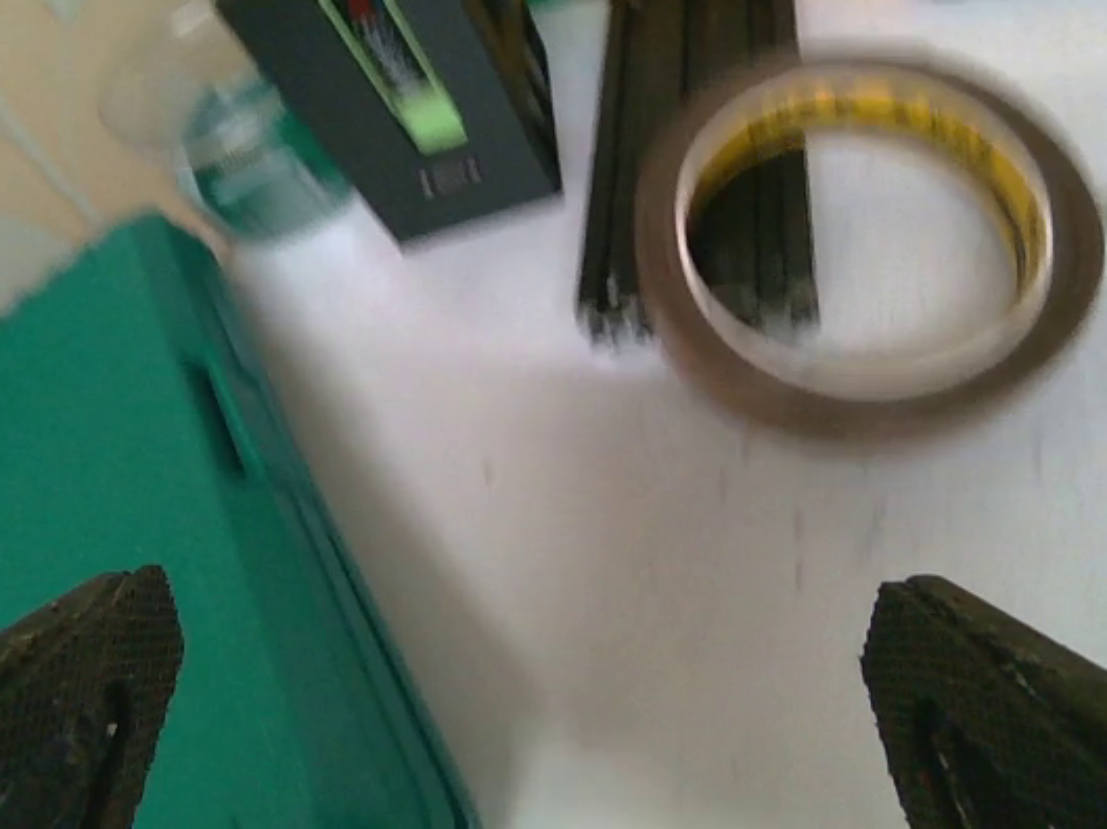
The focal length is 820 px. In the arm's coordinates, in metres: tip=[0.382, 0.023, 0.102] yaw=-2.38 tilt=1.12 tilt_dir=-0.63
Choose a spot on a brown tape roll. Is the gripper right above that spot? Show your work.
Brown tape roll: pixel (735, 122)
Spot straight below the gripper: (695, 759)
Error right in the image ~ 0.035 m
Error up in the image ~ 0.132 m
Image right, in the arm's axes = (cos(yaw), sin(yaw)) = (cos(-2.38), sin(-2.38)) = (-0.724, -0.690)
Image up, in the arm's axes = (-sin(yaw), cos(yaw)) = (0.690, -0.724)
Move = error right * image right + error up * image up = 0.035 * (-0.724, -0.690) + 0.132 * (0.690, -0.724) = (0.066, -0.120) m
Goal = tip + move = (0.382, 0.023) + (0.066, -0.120) = (0.448, -0.097) m
Distance to move = sqrt(0.066**2 + (-0.120)**2) = 0.137 m
Lined up (within 0.02 m)? 0.137 >= 0.02, so no
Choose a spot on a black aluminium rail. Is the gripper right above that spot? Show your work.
Black aluminium rail: pixel (685, 28)
Spot straight below the gripper: (695, 759)
Error right in the image ~ 0.027 m
Error up in the image ~ 0.201 m
Image right, in the arm's axes = (cos(yaw), sin(yaw)) = (cos(-2.38), sin(-2.38)) = (-0.724, -0.690)
Image up, in the arm's axes = (-sin(yaw), cos(yaw)) = (0.690, -0.724)
Move = error right * image right + error up * image up = 0.027 * (-0.724, -0.690) + 0.201 * (0.690, -0.724) = (0.119, -0.164) m
Goal = tip + move = (0.382, 0.023) + (0.119, -0.164) = (0.501, -0.141) m
Distance to move = sqrt(0.119**2 + (-0.164)**2) = 0.203 m
Lined up (within 0.02 m)? 0.203 >= 0.02, so no
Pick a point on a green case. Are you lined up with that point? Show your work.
Green case: pixel (107, 432)
Spot straight below the gripper: (695, 759)
Error right in the image ~ -0.135 m
Error up in the image ~ 0.076 m
Image right, in the arm's axes = (cos(yaw), sin(yaw)) = (cos(-2.38), sin(-2.38)) = (-0.724, -0.690)
Image up, in the arm's axes = (-sin(yaw), cos(yaw)) = (0.690, -0.724)
Move = error right * image right + error up * image up = -0.135 * (-0.724, -0.690) + 0.076 * (0.690, -0.724) = (0.150, 0.038) m
Goal = tip + move = (0.382, 0.023) + (0.150, 0.038) = (0.532, 0.061) m
Distance to move = sqrt(0.150**2 + 0.038**2) = 0.155 m
Lined up (within 0.02 m)? 0.155 >= 0.02, so no
